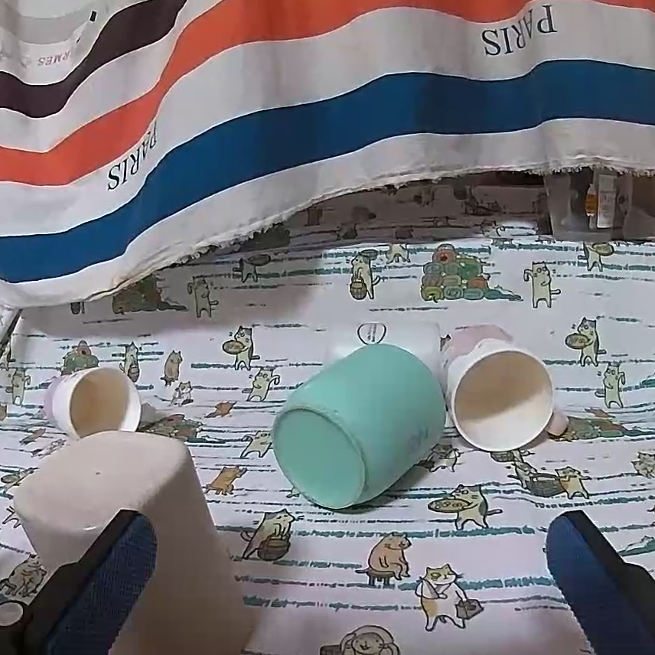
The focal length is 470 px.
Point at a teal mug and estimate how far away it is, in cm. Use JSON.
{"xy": [367, 418], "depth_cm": 26.5}
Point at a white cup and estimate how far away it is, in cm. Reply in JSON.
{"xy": [91, 401], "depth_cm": 39.8}
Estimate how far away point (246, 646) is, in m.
0.193
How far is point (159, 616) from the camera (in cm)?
14.7
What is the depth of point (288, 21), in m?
0.383
